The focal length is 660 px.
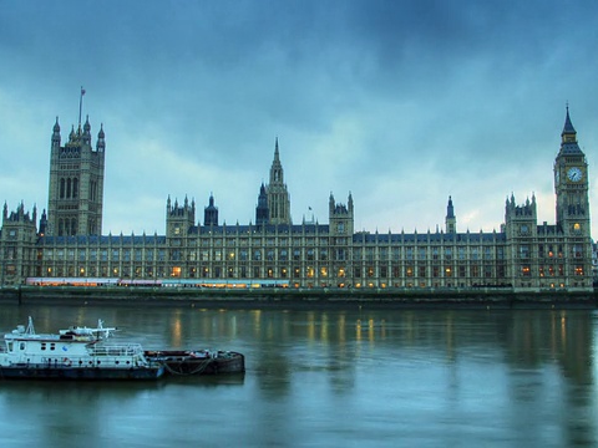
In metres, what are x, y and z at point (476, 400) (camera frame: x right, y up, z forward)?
(8.70, -8.65, 32.46)

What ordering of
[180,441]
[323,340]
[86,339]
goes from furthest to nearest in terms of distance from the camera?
[323,340] → [86,339] → [180,441]

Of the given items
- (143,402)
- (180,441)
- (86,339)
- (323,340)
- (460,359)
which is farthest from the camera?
(323,340)

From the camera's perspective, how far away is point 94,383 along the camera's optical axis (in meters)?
35.3

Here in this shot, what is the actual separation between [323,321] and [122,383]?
45.2 metres

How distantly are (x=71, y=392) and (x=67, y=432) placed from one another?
7130 mm

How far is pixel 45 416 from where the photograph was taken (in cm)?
2881

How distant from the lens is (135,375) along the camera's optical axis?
3589 cm

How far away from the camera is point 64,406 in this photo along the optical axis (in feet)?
100

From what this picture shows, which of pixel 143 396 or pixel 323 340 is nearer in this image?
pixel 143 396

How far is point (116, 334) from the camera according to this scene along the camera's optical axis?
5903 centimetres

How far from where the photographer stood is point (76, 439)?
83.5 ft

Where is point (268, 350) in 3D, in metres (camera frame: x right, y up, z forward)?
(-2.28, -9.43, 49.24)

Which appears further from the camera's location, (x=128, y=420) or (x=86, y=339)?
(x=86, y=339)

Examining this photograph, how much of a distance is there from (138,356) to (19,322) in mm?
42612

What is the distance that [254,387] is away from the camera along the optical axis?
1369 inches

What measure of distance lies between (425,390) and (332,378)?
218 inches

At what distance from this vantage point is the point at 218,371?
3785 cm

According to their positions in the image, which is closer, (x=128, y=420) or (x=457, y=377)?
(x=128, y=420)

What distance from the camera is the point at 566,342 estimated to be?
55346mm

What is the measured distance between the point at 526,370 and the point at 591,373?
372 cm

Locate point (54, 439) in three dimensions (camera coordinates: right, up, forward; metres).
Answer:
(-9.47, -8.37, 25.52)

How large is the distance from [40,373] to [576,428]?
2691cm
